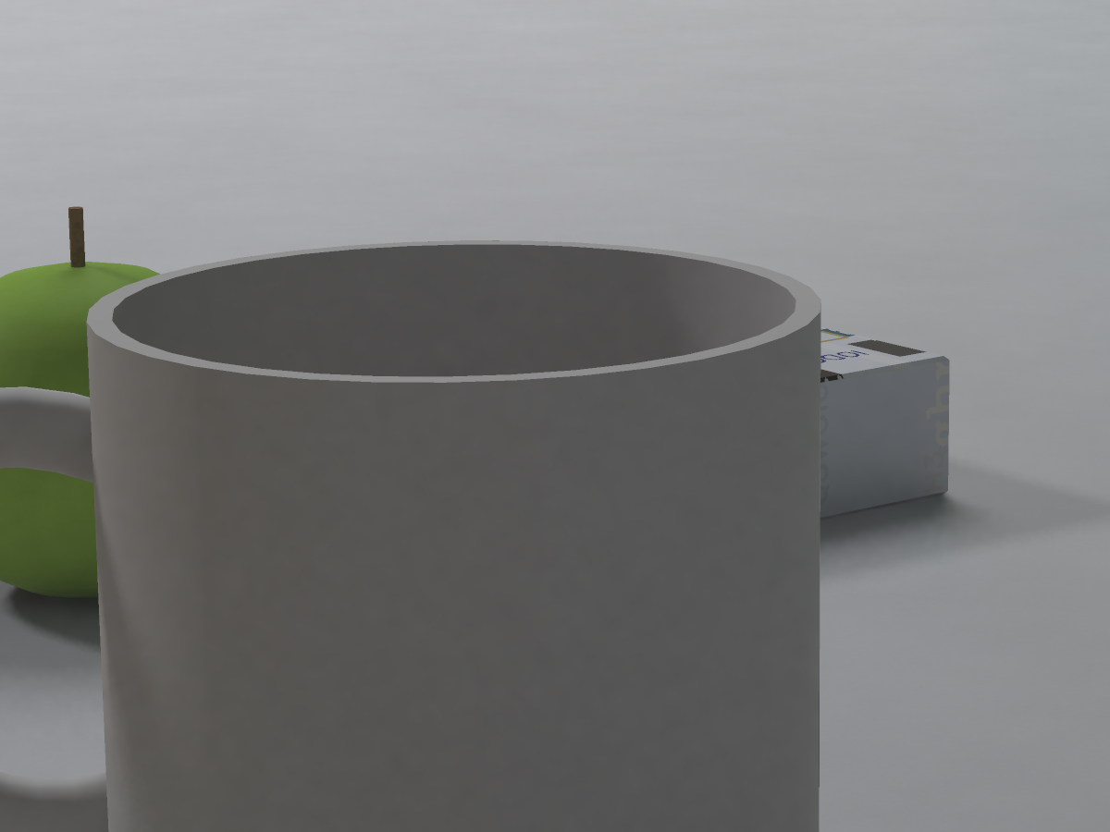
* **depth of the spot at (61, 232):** 38.7 in
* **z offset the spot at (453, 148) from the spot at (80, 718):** 22.4 in
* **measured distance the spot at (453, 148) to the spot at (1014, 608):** 21.3 in
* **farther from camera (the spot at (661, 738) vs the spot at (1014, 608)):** the spot at (1014, 608)
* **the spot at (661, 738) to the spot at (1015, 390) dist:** 14.9 in
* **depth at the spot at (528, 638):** 15.7 in
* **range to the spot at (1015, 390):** 30.4 in
